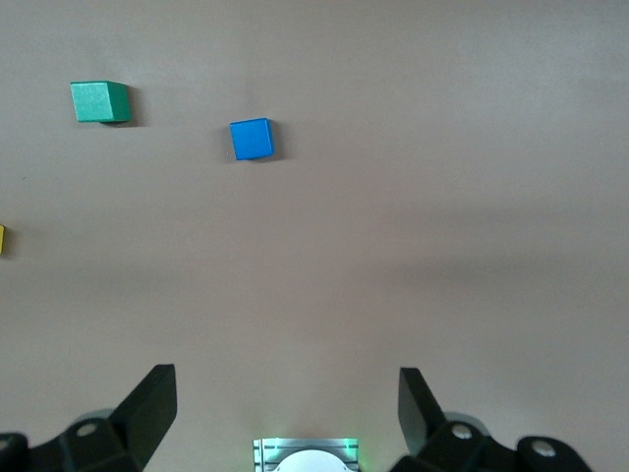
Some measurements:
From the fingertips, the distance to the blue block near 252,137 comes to 40 cm.
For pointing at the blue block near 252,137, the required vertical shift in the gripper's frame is up.
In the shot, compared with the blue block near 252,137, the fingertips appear lower.
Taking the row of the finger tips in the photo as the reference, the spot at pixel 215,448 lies below it.
